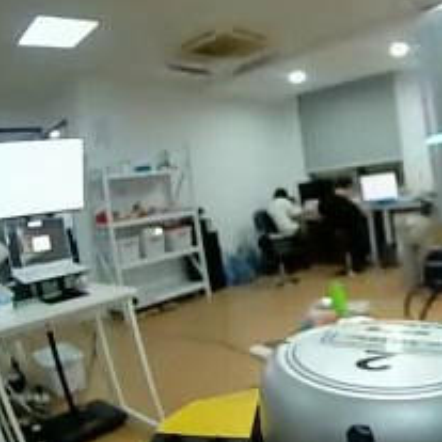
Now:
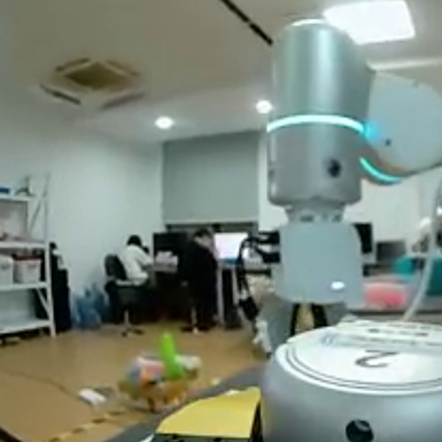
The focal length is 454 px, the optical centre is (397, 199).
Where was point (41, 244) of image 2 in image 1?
[189, 211]
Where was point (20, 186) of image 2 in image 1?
[160, 161]
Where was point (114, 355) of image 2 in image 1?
[273, 307]
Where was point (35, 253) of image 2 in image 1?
[183, 220]
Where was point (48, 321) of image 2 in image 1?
[202, 282]
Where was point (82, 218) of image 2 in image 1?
[225, 180]
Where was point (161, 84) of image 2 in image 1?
[290, 42]
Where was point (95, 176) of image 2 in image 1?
[234, 138]
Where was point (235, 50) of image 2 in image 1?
[364, 0]
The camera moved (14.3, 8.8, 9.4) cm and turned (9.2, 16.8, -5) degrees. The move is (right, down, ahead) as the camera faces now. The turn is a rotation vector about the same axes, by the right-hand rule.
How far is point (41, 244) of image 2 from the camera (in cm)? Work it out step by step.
Match in image 1: (189, 211)
Lens distortion: too large to triangulate
Depth ≈ 371.5 cm
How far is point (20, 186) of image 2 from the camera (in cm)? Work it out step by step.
Match in image 1: (160, 161)
Lens distortion: too large to triangulate
Depth ≈ 363.8 cm
